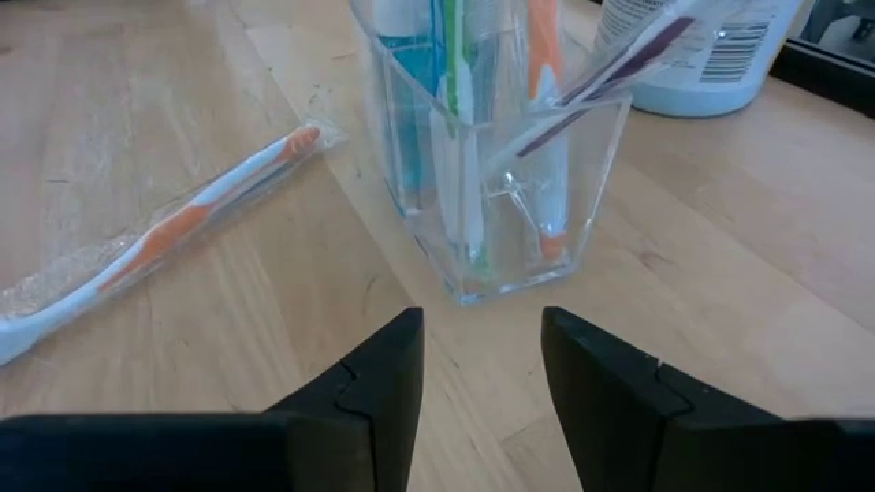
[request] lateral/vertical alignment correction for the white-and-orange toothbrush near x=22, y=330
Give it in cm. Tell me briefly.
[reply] Go 16.2cm to the left and 2.8cm down.
